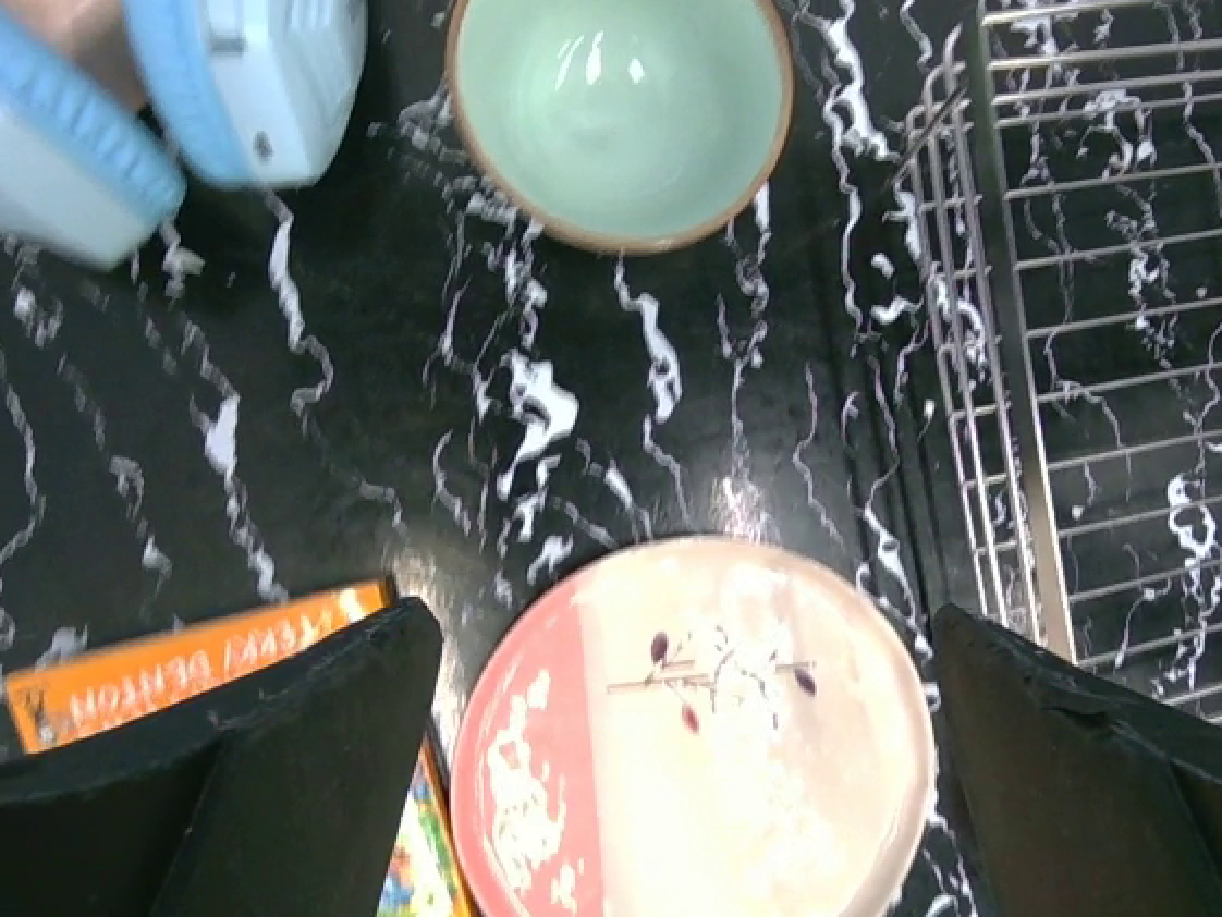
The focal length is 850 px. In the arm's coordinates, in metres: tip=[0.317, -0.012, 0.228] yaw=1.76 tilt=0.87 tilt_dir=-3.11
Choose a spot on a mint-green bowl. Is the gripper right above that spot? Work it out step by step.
Mint-green bowl: pixel (621, 105)
Spot straight below the gripper: (598, 552)
Offset right in the picture: about 0.003 m
Offset up in the picture: about 0.175 m
Picture right, in the arm's axes = (cos(yaw), sin(yaw)) = (cos(1.76), sin(1.76)) = (-0.188, 0.982)
Picture up, in the arm's axes = (-sin(yaw), cos(yaw)) = (-0.982, -0.188)
Move = offset right * picture right + offset up * picture up = 0.003 * (-0.188, 0.982) + 0.175 * (-0.982, -0.188) = (-0.172, -0.030) m
Target = tip + move = (0.317, -0.012) + (-0.172, -0.030) = (0.145, -0.042) m
Length of the move = sqrt((-0.172)^2 + (-0.030)^2) = 0.175 m
Lined up (within 0.02 m)? 0.175 >= 0.02, so no
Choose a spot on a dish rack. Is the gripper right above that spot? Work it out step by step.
Dish rack: pixel (1149, 177)
Spot straight below the gripper: (598, 552)
Offset right in the picture: about 0.259 m
Offset up in the picture: about 0.182 m
Picture right, in the arm's axes = (cos(yaw), sin(yaw)) = (cos(1.76), sin(1.76)) = (-0.188, 0.982)
Picture up, in the arm's axes = (-sin(yaw), cos(yaw)) = (-0.982, -0.188)
Move = offset right * picture right + offset up * picture up = 0.259 * (-0.188, 0.982) + 0.182 * (-0.982, -0.188) = (-0.227, 0.220) m
Target = tip + move = (0.317, -0.012) + (-0.227, 0.220) = (0.090, 0.208) m
Length of the move = sqrt((-0.227)^2 + 0.220^2) = 0.316 m
Lined up (within 0.02 m)? 0.316 >= 0.02, so no
